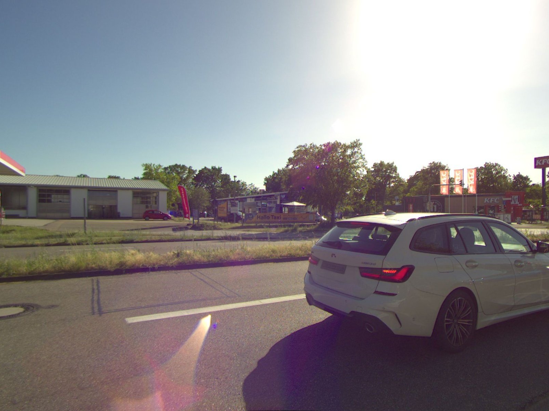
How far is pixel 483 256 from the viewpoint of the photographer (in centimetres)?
386

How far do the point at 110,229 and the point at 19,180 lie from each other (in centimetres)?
3252

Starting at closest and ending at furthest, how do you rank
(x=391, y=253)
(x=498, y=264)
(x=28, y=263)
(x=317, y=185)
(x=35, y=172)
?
(x=391, y=253)
(x=498, y=264)
(x=28, y=263)
(x=317, y=185)
(x=35, y=172)

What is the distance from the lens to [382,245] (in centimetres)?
346

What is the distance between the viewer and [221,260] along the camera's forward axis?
8.94m

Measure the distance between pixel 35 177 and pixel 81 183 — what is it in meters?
7.38

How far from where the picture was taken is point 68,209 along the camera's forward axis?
49.7 m

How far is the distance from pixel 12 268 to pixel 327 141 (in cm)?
3034

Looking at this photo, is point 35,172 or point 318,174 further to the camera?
point 35,172

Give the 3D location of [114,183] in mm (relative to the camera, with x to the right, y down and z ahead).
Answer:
(-24428, -3221, 52608)

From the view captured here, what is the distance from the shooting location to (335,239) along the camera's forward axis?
3813 mm

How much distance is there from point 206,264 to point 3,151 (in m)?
32.5

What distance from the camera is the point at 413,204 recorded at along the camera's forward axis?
251 feet

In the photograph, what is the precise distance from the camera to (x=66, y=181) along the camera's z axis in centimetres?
5060

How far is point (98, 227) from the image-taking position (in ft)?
90.5

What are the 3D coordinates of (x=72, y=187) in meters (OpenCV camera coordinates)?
(-28.95, -2.48, 49.77)

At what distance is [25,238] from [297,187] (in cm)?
1960

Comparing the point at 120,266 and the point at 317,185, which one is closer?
the point at 120,266

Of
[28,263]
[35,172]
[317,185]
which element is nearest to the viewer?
[28,263]

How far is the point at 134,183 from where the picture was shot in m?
54.8

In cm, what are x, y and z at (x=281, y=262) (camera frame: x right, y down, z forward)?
(21, 152, 937)

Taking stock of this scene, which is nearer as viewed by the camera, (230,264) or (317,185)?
(230,264)

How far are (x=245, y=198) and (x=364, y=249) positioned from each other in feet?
173
